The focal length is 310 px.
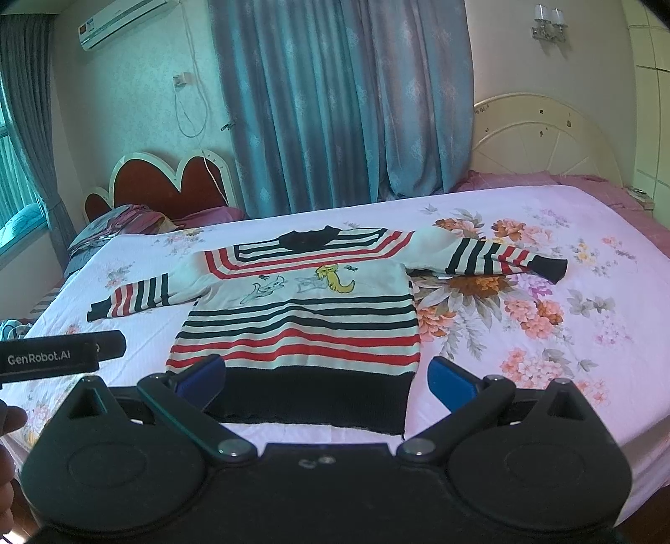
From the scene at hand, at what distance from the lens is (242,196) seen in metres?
1.937

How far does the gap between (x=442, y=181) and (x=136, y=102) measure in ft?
7.127

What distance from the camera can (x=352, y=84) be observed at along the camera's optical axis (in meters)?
1.555

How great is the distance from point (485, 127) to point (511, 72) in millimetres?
464

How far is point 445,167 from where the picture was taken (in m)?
1.646

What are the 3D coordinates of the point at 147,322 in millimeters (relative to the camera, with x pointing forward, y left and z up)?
(594, 389, -79)

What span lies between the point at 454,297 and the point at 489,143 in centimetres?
167.4

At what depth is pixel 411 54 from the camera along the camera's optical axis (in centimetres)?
135.5

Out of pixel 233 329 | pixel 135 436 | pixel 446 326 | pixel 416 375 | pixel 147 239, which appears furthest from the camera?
pixel 147 239

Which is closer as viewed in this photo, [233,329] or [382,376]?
[382,376]

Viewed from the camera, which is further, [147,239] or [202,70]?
[202,70]

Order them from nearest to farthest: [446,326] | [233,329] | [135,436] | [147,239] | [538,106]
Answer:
[135,436] → [446,326] → [233,329] → [147,239] → [538,106]

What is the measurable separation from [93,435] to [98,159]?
274.9cm

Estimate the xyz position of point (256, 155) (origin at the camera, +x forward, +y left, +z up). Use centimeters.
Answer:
(177.6, 43.1, 79.8)

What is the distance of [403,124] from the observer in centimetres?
156.8

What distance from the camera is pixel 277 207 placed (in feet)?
6.390

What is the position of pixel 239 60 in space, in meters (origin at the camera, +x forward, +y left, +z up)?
(1.463, 0.523, 1.350)

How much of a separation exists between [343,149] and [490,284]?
58.36 inches

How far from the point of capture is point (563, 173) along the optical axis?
5.467ft

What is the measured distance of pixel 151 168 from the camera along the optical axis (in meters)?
1.865

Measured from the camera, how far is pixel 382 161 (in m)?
1.718

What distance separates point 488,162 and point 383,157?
70.7 centimetres

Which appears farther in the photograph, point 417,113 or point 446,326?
point 417,113
